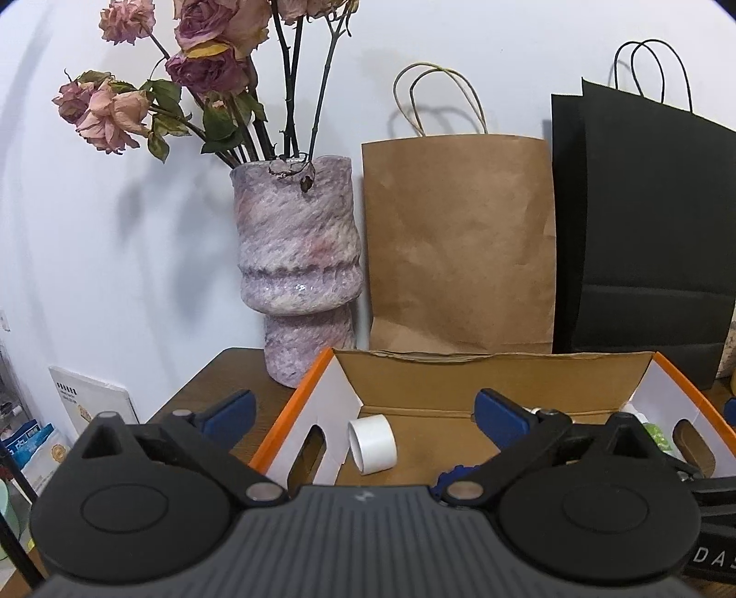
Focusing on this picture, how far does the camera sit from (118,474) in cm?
5.3

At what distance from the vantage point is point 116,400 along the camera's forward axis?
0.634m

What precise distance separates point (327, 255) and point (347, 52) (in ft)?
0.874

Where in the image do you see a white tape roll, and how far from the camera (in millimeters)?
[371,444], 231 millimeters

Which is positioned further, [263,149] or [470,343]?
[470,343]

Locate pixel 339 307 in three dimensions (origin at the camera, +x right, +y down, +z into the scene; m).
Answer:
(-0.026, 0.000, 0.336)

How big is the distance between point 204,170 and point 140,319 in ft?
1.025

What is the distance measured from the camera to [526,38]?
11.39 inches

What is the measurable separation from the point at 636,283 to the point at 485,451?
0.224 metres

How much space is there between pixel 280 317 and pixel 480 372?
0.205m

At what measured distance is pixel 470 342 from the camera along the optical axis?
353 millimetres

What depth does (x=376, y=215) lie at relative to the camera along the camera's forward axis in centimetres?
36.5

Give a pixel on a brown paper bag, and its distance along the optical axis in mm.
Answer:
(460,244), 335 mm

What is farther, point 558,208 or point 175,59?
point 558,208

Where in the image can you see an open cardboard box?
(414, 373)

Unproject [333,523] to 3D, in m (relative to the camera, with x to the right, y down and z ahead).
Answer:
(-0.006, 0.037, 0.050)

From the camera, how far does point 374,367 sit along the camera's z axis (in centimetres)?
30.9

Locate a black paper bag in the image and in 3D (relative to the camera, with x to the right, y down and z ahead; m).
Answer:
(644, 230), at (0.273, -0.075, 0.249)

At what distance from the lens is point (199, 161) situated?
42.2 cm

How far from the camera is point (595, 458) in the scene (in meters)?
0.061
